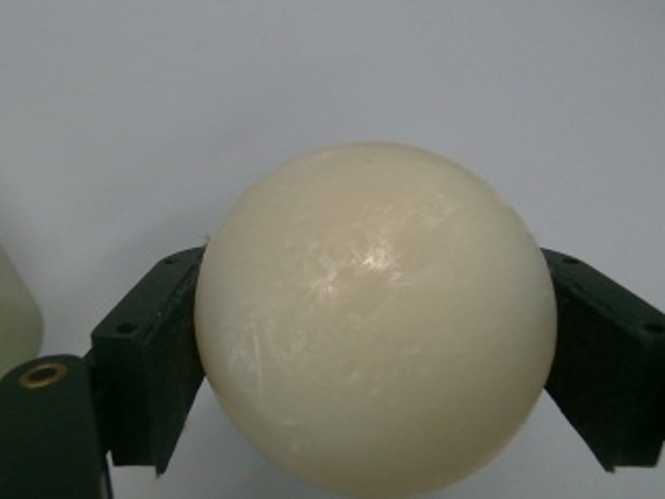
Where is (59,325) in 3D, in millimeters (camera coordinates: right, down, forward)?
(-95, 26, 153)

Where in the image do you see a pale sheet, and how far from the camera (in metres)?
(497,92), 0.210 metres

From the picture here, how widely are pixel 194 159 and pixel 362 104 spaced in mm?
78

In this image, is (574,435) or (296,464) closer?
(296,464)

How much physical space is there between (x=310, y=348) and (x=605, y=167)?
0.596ft

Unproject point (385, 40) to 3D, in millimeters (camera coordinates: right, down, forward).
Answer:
(26, -102, 221)

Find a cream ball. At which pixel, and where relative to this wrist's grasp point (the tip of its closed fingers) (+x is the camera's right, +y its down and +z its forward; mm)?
[375,317], offset (1, 3, -46)

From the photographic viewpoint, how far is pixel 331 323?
68mm

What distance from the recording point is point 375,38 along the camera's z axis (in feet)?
0.727

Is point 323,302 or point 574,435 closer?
point 323,302

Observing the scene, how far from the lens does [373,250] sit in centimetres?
7.1

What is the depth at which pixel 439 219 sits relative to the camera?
0.242 feet

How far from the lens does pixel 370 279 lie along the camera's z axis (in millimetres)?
69

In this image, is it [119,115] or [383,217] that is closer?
[383,217]

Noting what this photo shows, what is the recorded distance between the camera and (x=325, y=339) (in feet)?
0.222

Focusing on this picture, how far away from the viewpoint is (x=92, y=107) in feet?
0.637

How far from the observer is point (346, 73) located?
210mm

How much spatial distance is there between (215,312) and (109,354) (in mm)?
17

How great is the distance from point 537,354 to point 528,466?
0.300ft
